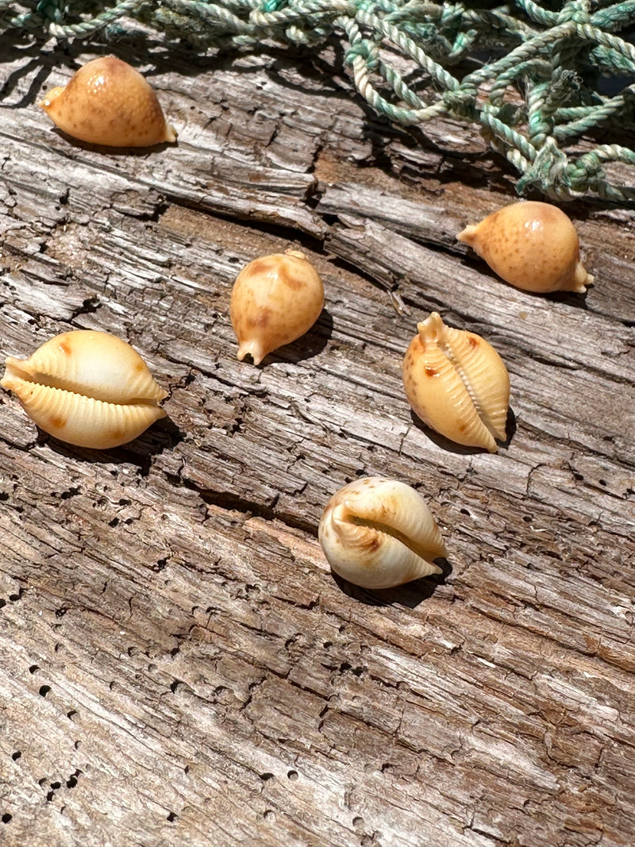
Q: wondering how long the cowrie shell at pixel x=457, y=384 is
Use cm. Round it.
A: About 2 cm.
Q: Tell me the distance between the camera and the cowrie shell at pixel x=457, y=384. Use cm. Round it.
A: About 15 cm.
